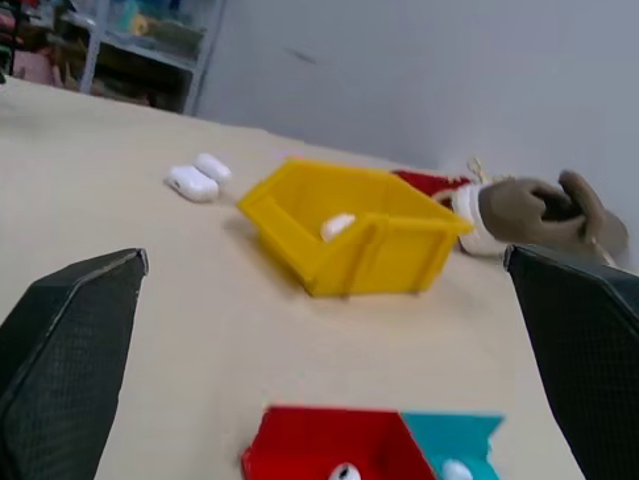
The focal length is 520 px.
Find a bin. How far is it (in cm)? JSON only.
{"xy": [344, 252], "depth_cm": 41.4}
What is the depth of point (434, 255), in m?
0.478
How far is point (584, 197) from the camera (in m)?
0.643
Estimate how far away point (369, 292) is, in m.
0.479
